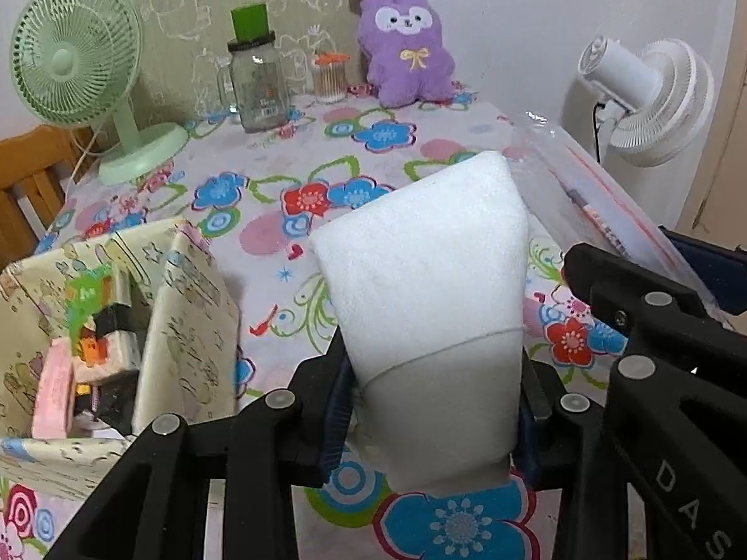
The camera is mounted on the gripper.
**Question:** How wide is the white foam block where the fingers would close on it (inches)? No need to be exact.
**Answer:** 2 inches

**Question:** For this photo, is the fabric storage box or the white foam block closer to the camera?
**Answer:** the white foam block

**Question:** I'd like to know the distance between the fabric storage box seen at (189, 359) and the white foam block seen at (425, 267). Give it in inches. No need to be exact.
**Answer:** 6 inches

